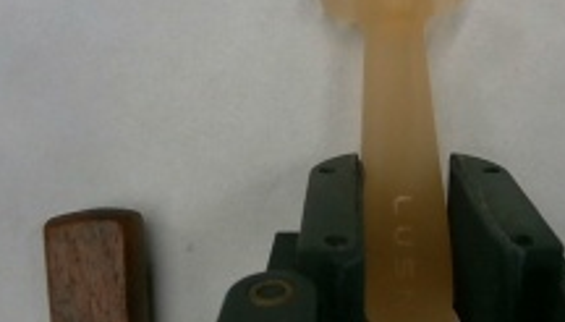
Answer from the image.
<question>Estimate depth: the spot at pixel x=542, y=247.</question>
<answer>0.066 meters</answer>
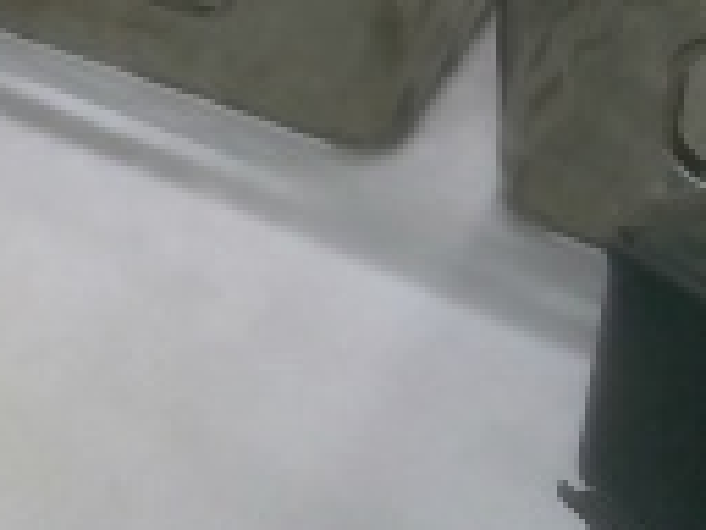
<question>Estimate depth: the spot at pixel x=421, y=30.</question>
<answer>0.258 meters</answer>
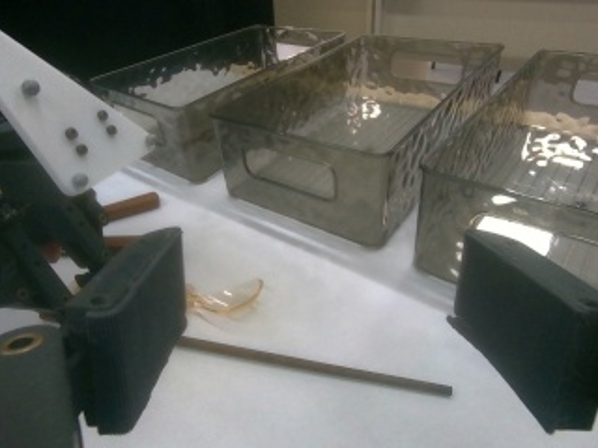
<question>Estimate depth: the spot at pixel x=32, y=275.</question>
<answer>0.187 meters</answer>
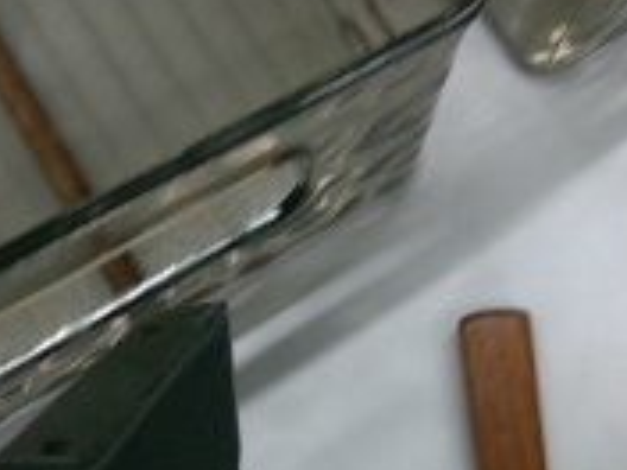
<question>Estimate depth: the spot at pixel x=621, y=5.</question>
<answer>0.166 meters</answer>
